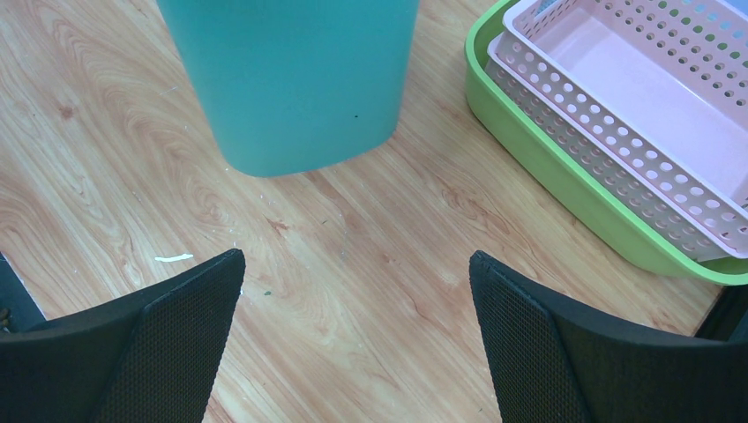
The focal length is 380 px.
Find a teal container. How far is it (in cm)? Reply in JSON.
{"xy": [297, 62], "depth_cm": 27.4}
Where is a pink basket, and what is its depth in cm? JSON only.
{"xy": [634, 62], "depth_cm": 44.6}
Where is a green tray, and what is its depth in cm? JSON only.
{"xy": [632, 238], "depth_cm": 34.6}
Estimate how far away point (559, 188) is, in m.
0.39
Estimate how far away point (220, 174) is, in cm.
39.2
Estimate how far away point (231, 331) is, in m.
0.34
